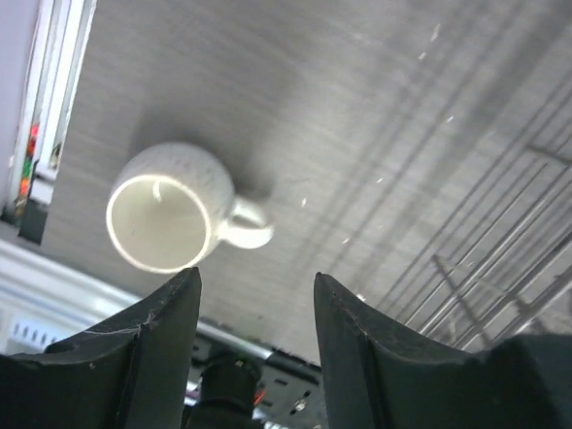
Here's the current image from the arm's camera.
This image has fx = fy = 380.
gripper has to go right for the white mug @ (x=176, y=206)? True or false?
False.
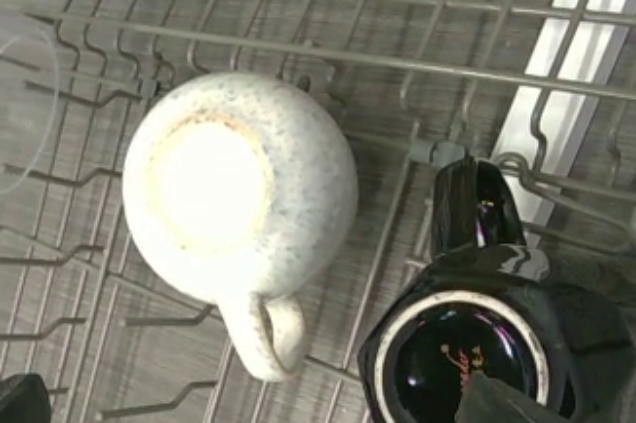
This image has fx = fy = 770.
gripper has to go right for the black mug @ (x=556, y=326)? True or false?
True.
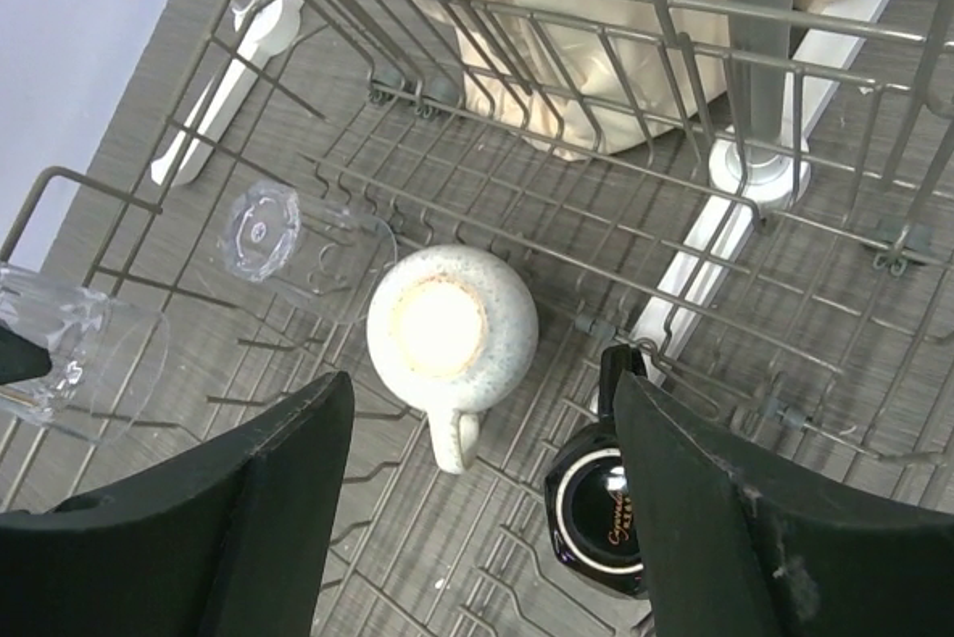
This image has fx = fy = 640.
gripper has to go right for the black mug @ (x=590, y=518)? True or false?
True.
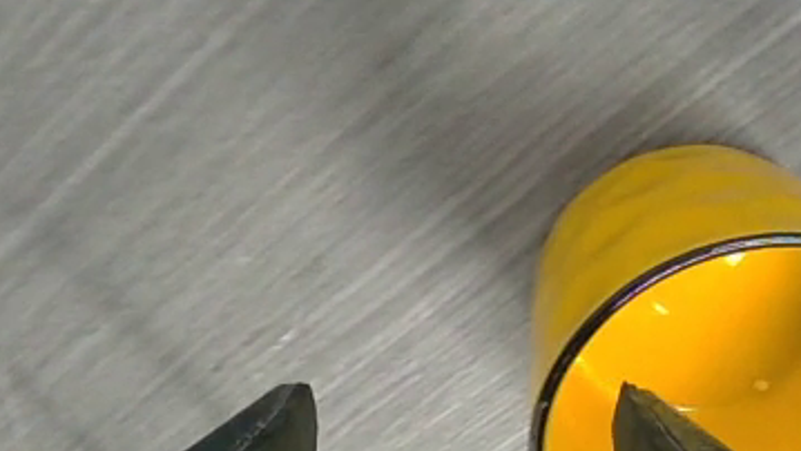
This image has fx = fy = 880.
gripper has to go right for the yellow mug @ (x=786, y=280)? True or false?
True.
